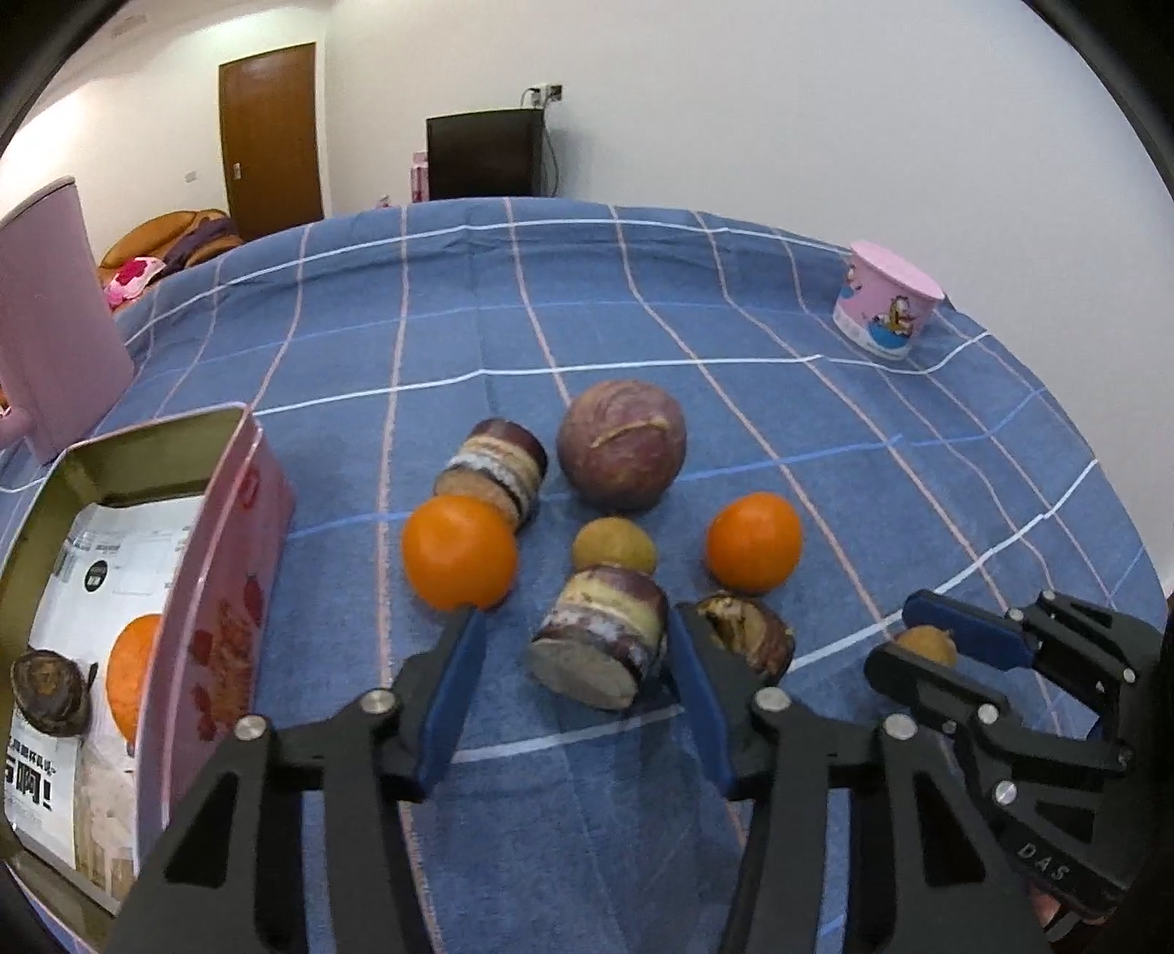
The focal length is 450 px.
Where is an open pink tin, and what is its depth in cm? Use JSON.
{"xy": [213, 587], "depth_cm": 9.9}
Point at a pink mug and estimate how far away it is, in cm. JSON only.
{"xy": [888, 297], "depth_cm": 28.6}
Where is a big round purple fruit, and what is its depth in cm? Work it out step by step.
Position in the image: (620, 444)
Edges: (556, 446), (687, 446)
Size in pixels = 687 - 556 = 131 px
Real size ≈ 4.6 cm
Distance from the camera = focal length * real size / size in pixels = 450 * 4.6 / 131 = 15.8 cm
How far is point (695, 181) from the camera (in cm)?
100.2
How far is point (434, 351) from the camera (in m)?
0.25
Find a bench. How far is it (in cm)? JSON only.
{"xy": [734, 308], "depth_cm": 33.5}
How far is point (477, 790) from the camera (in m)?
0.10
